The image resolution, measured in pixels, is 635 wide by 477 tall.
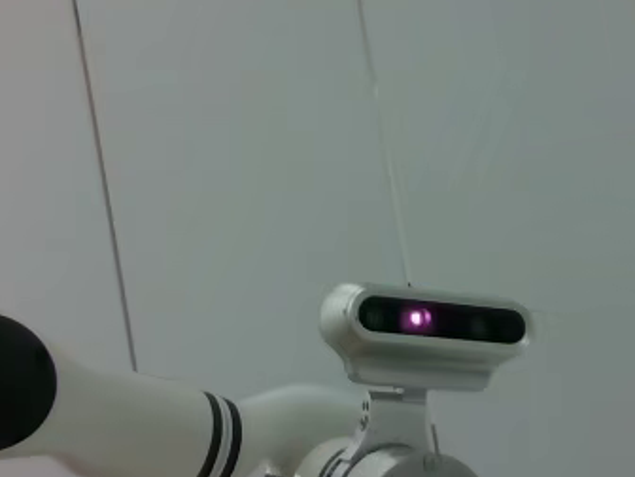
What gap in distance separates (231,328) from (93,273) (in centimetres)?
20.5

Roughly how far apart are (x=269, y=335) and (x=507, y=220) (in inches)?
14.11

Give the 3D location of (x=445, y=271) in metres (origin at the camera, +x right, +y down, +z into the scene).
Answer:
(0.171, 0.044, 1.530)

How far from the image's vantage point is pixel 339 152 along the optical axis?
156.9 centimetres

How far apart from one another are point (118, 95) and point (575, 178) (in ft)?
2.093

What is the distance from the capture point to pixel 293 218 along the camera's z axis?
5.153ft

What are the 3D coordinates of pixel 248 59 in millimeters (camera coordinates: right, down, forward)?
(-93, -245, 1602)

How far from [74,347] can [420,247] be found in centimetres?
49.2

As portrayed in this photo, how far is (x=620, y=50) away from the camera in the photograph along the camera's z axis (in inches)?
59.68

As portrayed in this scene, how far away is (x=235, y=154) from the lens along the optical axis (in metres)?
1.592

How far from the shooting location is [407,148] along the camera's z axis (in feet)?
5.100

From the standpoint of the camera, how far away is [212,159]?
5.237 feet

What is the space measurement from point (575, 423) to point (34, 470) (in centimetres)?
73.2

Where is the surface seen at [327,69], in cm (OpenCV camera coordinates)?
(1.5, -23.1, 158.3)

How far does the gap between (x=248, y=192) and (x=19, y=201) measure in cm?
31.5

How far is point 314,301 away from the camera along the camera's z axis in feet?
5.102

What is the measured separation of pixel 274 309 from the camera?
5.127 feet

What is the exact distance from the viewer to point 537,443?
58.53 inches
